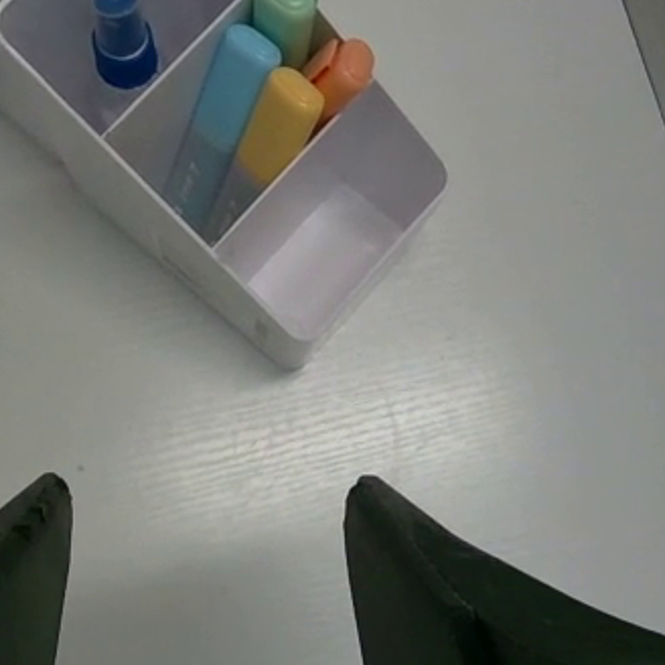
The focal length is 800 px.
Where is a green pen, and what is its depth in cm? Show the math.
Position in the image: (284, 3)
Edge pixels: (254, 13), (312, 22)
Apparent size = sqrt((312 - 254)^2 + (22 - 13)^2) = 59 px
Actual size ≈ 2.1 cm
Distance from the camera = focal length * actual size / apparent size = 800 * 2.1 / 59 = 28.5 cm
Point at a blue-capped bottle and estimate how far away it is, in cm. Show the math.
Position in the image: (122, 39)
Edge pixels: (95, 57), (158, 53)
Apparent size = sqrt((158 - 95)^2 + (57 - 53)^2) = 63 px
Actual size ≈ 2.2 cm
Distance from the camera = focal length * actual size / apparent size = 800 * 2.2 / 63 = 27.9 cm
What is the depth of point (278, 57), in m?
0.283
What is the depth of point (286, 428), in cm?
36.5
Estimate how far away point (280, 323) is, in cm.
30.0
